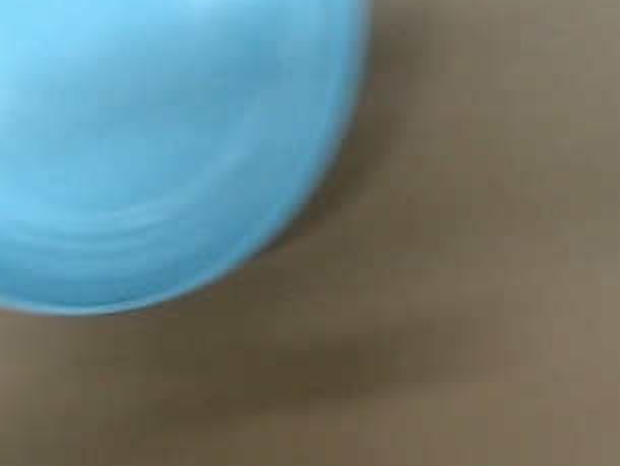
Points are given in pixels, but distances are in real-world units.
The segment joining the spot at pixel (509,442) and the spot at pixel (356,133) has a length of 5.2 inches.
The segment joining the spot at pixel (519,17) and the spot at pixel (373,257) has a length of 3.7 inches.
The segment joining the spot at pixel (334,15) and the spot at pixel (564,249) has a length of 4.4 inches.
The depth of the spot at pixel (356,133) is 10.6 inches.
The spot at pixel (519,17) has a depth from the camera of 9.9 inches.
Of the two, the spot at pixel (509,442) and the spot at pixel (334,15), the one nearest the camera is the spot at pixel (334,15).
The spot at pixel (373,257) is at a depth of 11.1 inches.
